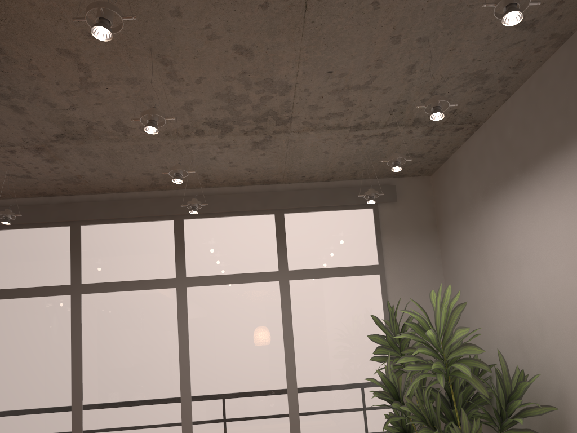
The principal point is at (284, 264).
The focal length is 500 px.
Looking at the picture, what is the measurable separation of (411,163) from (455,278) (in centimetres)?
118

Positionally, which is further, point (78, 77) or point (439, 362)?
point (439, 362)

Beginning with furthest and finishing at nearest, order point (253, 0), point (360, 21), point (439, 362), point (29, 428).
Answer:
1. point (29, 428)
2. point (439, 362)
3. point (360, 21)
4. point (253, 0)

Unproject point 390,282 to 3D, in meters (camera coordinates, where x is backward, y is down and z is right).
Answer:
(-5.03, 0.18, 1.07)

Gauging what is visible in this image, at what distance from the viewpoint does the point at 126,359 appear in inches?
188

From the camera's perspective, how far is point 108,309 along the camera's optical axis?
15.9 feet

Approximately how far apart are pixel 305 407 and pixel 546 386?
7.21 ft

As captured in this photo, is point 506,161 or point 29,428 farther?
point 29,428

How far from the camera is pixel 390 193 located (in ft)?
16.8

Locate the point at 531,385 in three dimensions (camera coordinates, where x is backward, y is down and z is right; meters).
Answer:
(-3.54, 0.86, 1.75)

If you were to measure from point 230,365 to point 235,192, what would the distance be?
174cm

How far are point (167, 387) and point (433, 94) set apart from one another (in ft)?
11.3

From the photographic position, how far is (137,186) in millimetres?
4897

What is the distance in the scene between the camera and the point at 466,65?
10.1 ft

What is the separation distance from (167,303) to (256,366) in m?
1.07

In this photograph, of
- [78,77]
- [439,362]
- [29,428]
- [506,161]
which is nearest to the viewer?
[78,77]

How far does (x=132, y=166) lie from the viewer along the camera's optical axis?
435 centimetres

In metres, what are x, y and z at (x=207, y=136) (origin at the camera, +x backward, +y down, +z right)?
(-3.86, -0.99, -0.60)

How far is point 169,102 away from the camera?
3.28 m

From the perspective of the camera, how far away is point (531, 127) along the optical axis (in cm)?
332

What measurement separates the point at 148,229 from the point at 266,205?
121cm

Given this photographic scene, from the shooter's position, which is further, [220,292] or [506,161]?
[220,292]

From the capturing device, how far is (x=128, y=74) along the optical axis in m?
2.92
